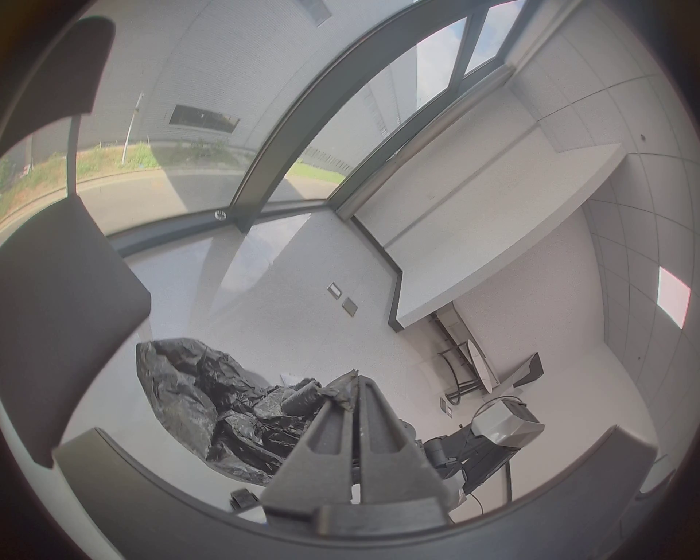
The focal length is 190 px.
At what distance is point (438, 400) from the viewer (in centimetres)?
155.4

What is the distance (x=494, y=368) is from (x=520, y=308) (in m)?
1.201

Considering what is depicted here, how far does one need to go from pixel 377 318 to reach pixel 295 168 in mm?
1322

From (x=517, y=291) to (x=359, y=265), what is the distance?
2.201 m

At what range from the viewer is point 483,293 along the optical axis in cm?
220.3

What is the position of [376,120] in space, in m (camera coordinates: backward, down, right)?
(-1.266, -1.334, 0.227)

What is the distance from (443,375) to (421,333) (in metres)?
0.577

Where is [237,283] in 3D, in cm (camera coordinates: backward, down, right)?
(-84.1, 1.0, -54.4)

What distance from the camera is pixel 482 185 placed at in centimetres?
183.9

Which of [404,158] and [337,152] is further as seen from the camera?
[404,158]

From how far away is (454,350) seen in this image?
255.6cm

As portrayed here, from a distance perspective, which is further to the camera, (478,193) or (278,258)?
(478,193)

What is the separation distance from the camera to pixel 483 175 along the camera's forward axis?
178.9 cm

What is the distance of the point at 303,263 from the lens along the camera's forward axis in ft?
4.263

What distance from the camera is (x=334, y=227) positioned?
2.026 meters

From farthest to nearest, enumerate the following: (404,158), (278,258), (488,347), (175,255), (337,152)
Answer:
(488,347), (404,158), (337,152), (278,258), (175,255)

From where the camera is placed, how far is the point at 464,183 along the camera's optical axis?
6.293 ft

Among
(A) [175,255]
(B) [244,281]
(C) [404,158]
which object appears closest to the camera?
(A) [175,255]

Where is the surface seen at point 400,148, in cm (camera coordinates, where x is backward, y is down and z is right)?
(-178.6, -146.6, 56.0)

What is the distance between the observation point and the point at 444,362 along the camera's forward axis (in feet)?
7.139

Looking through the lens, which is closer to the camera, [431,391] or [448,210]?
[431,391]

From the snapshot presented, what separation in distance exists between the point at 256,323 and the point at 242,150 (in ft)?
2.667

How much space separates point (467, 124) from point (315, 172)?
195.9cm
